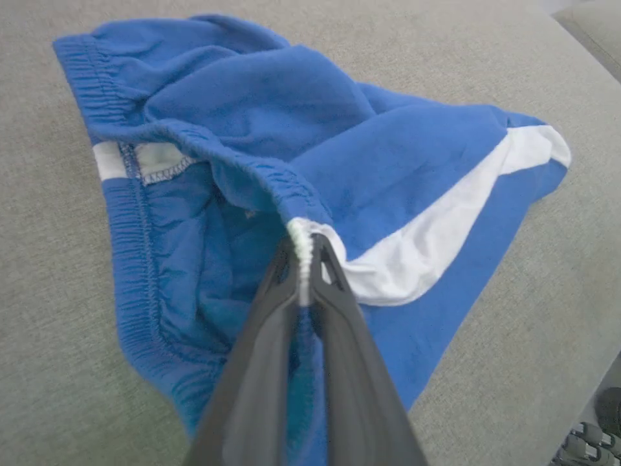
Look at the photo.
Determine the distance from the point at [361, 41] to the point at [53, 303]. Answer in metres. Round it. 0.25 m
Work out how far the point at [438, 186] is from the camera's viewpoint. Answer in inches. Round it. 6 in
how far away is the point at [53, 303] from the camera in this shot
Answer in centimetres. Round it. 12 cm
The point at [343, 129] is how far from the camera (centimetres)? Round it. 15 cm
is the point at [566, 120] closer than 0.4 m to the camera Yes
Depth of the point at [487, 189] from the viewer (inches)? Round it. 6 in
